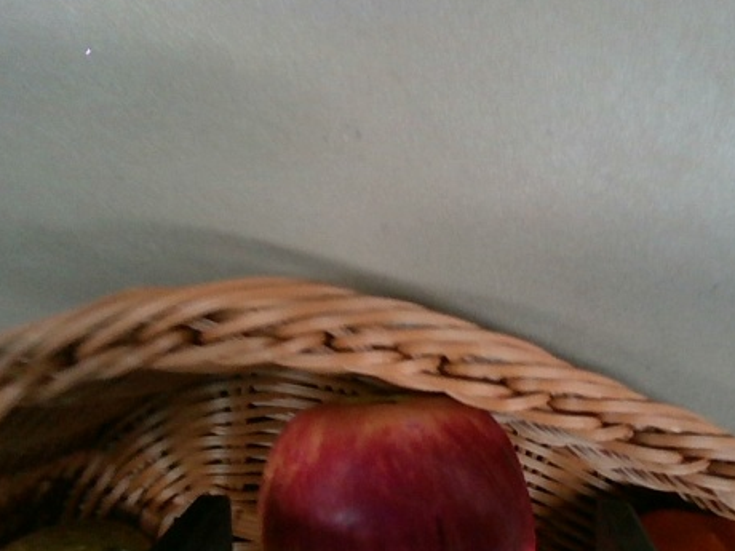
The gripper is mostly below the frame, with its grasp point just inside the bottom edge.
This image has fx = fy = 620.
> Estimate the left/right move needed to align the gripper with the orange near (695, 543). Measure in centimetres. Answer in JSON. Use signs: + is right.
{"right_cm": 8.3}
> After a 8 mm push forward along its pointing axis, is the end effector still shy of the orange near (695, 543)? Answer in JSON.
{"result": true}
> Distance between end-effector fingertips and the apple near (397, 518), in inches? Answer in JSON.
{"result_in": 1.3}
